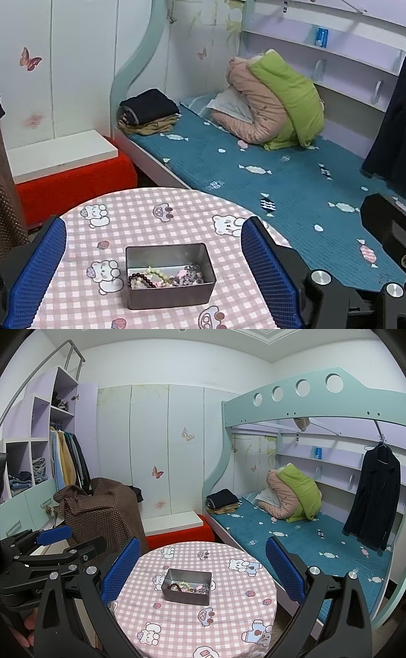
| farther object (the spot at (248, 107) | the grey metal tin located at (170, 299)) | spot at (248, 107) |
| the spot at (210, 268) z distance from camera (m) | 0.5 |
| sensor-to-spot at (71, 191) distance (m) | 1.3 |
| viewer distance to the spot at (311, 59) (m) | 1.8 |
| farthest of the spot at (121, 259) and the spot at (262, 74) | spot at (262, 74) |
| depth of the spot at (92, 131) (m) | 1.6 |
